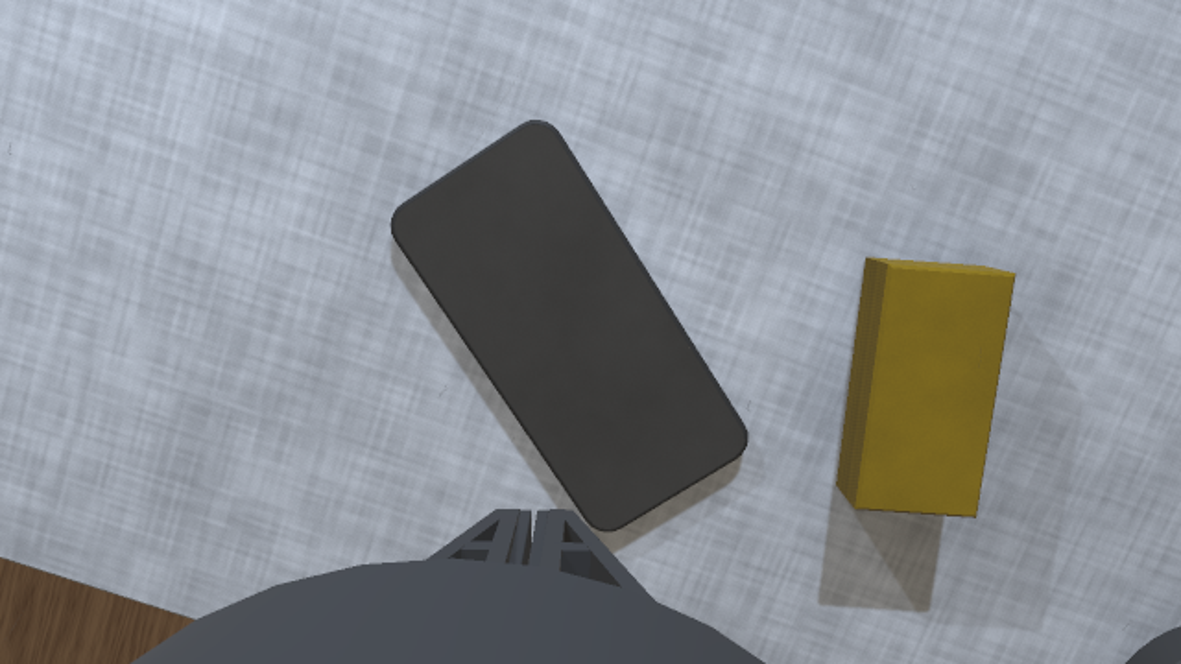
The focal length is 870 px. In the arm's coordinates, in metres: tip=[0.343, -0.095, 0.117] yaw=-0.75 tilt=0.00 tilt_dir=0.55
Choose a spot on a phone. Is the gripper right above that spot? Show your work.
Phone: pixel (569, 327)
Spot straight below the gripper: (565, 344)
Error right in the image ≈ 0.002 m
Error up in the image ≈ 0.007 m
Image right, in the arm's axes = (cos(yaw), sin(yaw)) = (cos(-0.75), sin(-0.75)) = (0.732, -0.682)
Image up, in the arm's axes = (-sin(yaw), cos(yaw)) = (0.682, 0.732)
Move = error right × image right + error up × image up = 0.002 × (0.732, -0.682) + 0.007 × (0.682, 0.732) = (0.006, 0.004) m
Target = tip + move = (0.343, -0.095) + (0.006, 0.004) = (0.349, -0.091) m
Length of the move = √(0.006² + 0.004²) = 0.007 m
Lined up (within 0.02 m)? 0.007 < 0.02, so yes
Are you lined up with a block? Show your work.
Block: pixel (923, 386)
Spot straight below the gripper: (565, 344)
Error right in the image ≈ 0.133 m
Error up in the image ≈ -0.010 m
Image right, in the arm's axes = (cos(yaw), sin(yaw)) = (cos(-0.75), sin(-0.75)) = (0.732, -0.682)
Image up, in the arm's axes = (-sin(yaw), cos(yaw)) = (0.682, 0.732)
Move = error right × image right + error up × image up = 0.133 × (0.732, -0.682) + (-0.010) × (0.682, 0.732) = (0.091, -0.098) m
Target = tip + move = (0.343, -0.095) + (0.091, -0.098) = (0.434, -0.193) m
Length of the move = √(0.091² + (-0.098)²) = 0.134 m
Lined up (within 0.02 m)? 0.134 ≥ 0.02, so no
